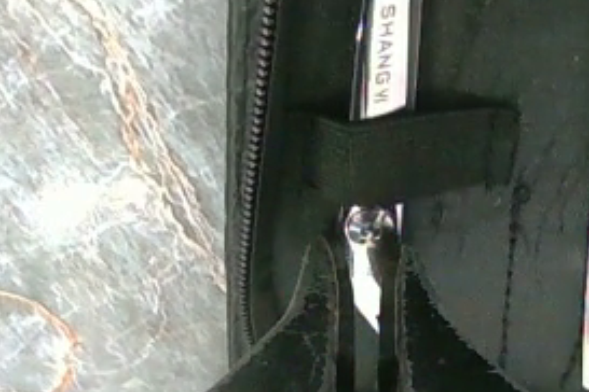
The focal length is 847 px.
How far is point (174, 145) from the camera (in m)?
0.14
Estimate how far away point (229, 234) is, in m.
0.16
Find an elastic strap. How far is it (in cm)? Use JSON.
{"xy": [412, 153], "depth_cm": 13.8}
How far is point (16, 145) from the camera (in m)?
0.14
